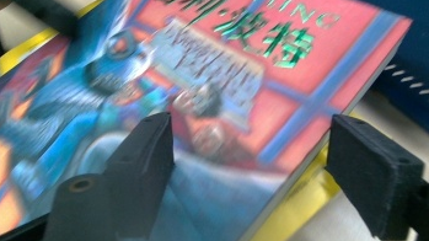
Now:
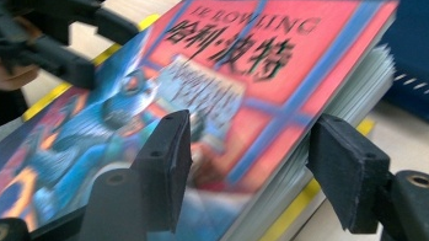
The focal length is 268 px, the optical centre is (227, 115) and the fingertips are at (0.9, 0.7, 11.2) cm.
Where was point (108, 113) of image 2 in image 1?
[94, 78]
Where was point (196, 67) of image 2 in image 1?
[198, 34]
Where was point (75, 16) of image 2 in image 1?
out of view
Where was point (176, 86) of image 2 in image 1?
[178, 52]
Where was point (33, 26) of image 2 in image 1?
out of view
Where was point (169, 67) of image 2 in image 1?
[164, 30]
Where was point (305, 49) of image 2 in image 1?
[326, 44]
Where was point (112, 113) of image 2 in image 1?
[99, 78]
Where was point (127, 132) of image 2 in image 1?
[122, 99]
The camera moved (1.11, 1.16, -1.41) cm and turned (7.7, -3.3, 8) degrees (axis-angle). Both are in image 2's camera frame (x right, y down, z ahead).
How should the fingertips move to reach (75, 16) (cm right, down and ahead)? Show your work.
In image 1: out of view, so can't triangulate
Estimated depth: about 21.7 cm
Right of the camera = (x - centre x) * depth / focal length = (75 - 227) * 21.7 / 268 = -12.3 cm
Down from the camera = (y - centre y) * depth / focal length = (16 - 115) * 21.7 / 268 = -8.0 cm
From the fingertips = (right, down, depth) - fingertips = (-12.3, -8.0, 21.7) - (0.9, 0.7, 11.2) = (-13.2, -8.7, 10.5) cm
Would closing now pinch that exact spot? no
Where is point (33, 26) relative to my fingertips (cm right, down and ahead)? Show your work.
In image 1: out of view, so can't triangulate
Estimated depth: about 22.4 cm
Right of the camera = (x - centre x) * depth / focal length = (33 - 227) * 22.4 / 268 = -16.2 cm
Down from the camera = (y - centre y) * depth / focal length = (26 - 115) * 22.4 / 268 = -7.4 cm
From the fingertips = (right, down, depth) - fingertips = (-16.2, -7.4, 22.4) - (0.9, 0.7, 11.2) = (-17.1, -8.1, 11.2) cm
Would closing now pinch that exact spot? no
